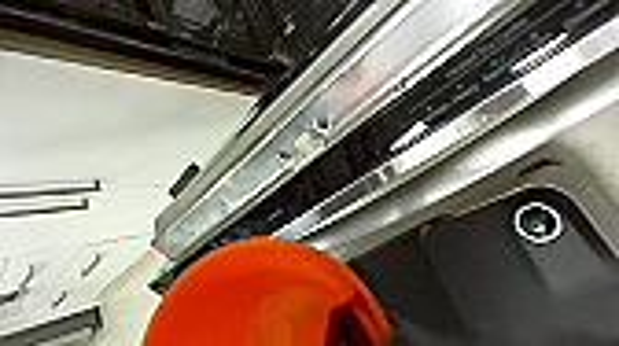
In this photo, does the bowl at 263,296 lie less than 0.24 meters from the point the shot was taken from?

yes

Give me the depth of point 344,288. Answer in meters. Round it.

0.12

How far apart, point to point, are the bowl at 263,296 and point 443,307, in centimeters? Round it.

54

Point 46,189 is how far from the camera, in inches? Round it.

35

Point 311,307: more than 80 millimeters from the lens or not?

yes

